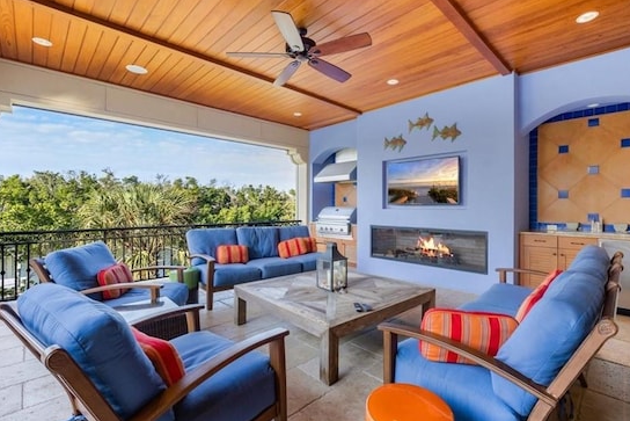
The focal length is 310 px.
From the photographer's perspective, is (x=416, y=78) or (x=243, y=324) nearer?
(x=243, y=324)

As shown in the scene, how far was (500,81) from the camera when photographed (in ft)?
12.8

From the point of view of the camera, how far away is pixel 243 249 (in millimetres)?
4291

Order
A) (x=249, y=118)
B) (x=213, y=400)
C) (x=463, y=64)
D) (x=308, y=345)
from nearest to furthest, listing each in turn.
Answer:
(x=213, y=400)
(x=308, y=345)
(x=463, y=64)
(x=249, y=118)

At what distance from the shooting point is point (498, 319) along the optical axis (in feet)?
4.76

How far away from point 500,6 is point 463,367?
9.26 ft

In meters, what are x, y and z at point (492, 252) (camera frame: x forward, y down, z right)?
(4.02, 0.56, 2.39)

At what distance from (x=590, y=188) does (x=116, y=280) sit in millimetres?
5553

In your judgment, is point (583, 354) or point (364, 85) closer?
point (583, 354)

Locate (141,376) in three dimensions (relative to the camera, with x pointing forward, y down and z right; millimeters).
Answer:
(1060, 554, -577)

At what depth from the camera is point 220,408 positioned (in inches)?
51.4

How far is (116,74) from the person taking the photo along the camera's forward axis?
4.15 meters

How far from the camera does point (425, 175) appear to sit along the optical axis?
472 centimetres

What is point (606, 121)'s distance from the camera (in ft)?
12.4

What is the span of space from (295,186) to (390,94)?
3.20 m

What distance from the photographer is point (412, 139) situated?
4.88m

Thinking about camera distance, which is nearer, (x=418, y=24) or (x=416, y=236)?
(x=418, y=24)

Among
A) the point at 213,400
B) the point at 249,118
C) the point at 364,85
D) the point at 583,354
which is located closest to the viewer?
the point at 583,354

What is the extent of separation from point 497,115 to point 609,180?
5.29 feet

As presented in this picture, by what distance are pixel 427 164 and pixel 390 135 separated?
0.88 m

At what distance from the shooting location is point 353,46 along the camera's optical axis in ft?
8.70

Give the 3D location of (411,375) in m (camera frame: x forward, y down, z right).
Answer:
(1.57, 0.85, 0.50)

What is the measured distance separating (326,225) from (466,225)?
9.58 ft
